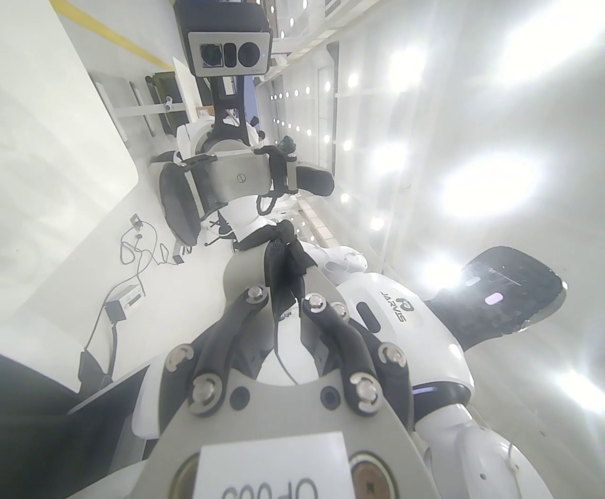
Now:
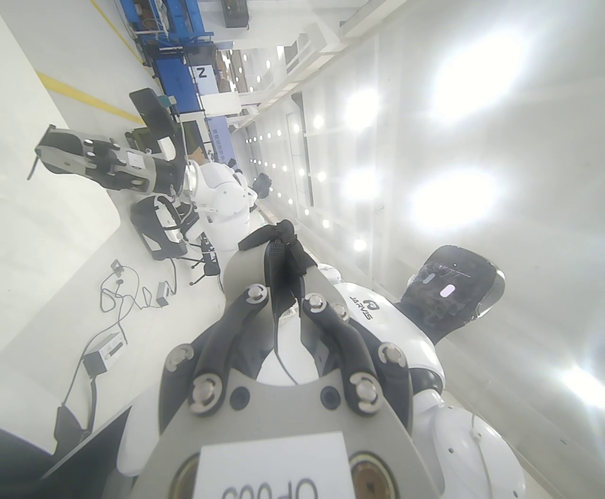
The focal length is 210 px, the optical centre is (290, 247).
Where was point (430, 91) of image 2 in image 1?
[494, 51]
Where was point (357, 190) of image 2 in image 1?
[385, 165]
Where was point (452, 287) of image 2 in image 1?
[499, 296]
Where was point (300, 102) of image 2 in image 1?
[335, 54]
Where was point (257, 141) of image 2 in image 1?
[282, 98]
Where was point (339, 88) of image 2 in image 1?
[384, 39]
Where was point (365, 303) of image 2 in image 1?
[398, 302]
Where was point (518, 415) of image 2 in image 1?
[506, 406]
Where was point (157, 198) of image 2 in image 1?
[175, 154]
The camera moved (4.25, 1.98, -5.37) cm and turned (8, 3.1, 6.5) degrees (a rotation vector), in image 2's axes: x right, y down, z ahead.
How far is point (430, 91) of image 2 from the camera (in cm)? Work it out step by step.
Same point in image 1: (494, 51)
Lens distortion: small
Corrected for the turn = (494, 51) rotated by (-8, -3.1, -6.5) degrees = (435, 89)
Disparity in x = 435 − 430 = 5 px, too small to triangulate
Estimated depth ≈ 334.7 cm
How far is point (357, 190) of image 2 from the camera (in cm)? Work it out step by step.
Same point in image 1: (385, 165)
Lens distortion: small
Corrected for the turn = (385, 165) rotated by (-8, -3.1, -6.5) degrees = (360, 190)
Disparity in x = 360 − 357 = 3 px, too small to triangulate
Estimated depth ≈ 509.4 cm
